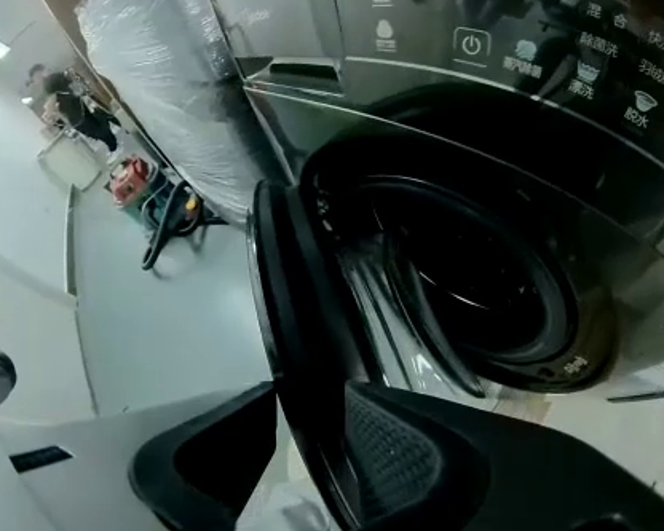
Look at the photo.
Which one's nearer, pixel (257, 364) or pixel (122, 346)? -> pixel (257, 364)
which one closer to camera, pixel (283, 150) or pixel (123, 91)? -> pixel (283, 150)
How far off is pixel (192, 335) from whoever took this picture (millimeters)? No need to be exact. -> roughly 902 millimeters
Tell me the distance from the viewpoint to pixel (256, 378). [millimeters] No need to be exact. -> roughly 779 millimeters
In this photo, does pixel (224, 353) lie less than 1000 millimeters from the point the shot was taken from? Yes or no? -> yes
